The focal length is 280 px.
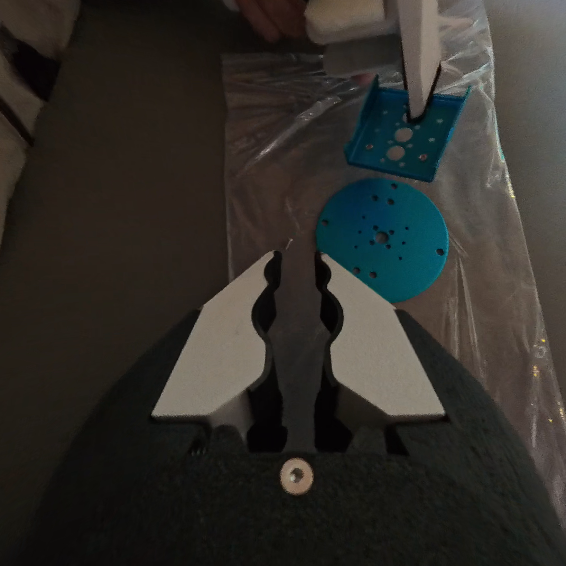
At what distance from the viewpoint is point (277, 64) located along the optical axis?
20.1cm

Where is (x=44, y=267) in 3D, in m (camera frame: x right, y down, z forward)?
(-0.145, -0.009, 0.183)

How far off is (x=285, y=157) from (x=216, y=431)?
0.559 feet

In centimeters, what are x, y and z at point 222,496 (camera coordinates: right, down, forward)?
(-1.0, 3.6, 4.8)

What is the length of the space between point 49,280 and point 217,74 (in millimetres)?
176

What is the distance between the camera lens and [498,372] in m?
0.145

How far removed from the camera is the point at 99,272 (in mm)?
179

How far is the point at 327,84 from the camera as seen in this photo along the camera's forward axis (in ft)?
0.636

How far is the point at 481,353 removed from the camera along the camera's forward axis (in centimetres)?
14.8

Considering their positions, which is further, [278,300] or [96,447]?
[278,300]

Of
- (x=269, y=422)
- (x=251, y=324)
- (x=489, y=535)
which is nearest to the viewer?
(x=489, y=535)

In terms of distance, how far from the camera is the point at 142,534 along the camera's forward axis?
0.044 m

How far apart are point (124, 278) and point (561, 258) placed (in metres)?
0.263

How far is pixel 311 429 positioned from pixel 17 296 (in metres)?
0.191

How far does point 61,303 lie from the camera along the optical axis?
17.6 cm

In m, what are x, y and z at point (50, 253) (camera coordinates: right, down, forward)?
(-0.143, -0.018, 0.184)

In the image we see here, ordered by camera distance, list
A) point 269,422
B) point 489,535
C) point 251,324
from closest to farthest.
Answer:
1. point 489,535
2. point 251,324
3. point 269,422

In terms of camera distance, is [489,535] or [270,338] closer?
[489,535]

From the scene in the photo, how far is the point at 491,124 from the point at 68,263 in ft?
0.939

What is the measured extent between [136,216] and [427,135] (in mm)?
174

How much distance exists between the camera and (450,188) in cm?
17.0

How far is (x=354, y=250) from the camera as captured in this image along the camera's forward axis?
0.546 ft
